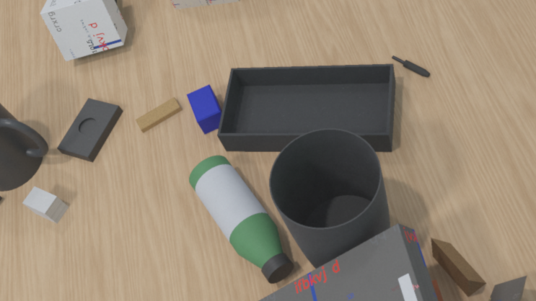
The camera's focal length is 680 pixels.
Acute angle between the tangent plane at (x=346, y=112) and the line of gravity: 90°
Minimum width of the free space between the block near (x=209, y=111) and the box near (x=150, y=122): 15 mm
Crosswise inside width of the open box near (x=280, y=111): 87 mm
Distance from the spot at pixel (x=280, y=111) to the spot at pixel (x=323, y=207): 141 mm
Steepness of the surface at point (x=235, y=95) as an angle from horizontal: 88°
